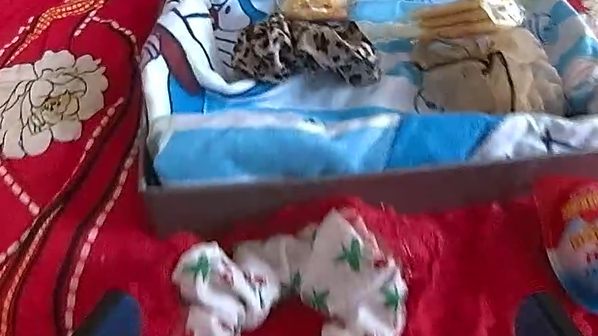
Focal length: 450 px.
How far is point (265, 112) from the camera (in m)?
0.186
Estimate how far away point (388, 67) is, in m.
0.281
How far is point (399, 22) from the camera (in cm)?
32.6
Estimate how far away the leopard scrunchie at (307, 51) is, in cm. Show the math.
True span ≈ 7.8 cm
Opposite edges: (233, 45), (376, 51)
Span in the image = √((376 - 233)² + (51 - 45)²) = 143 px
Depth = focal length · true span / span in the image = 450 · 7.8 / 143 = 24.5 cm
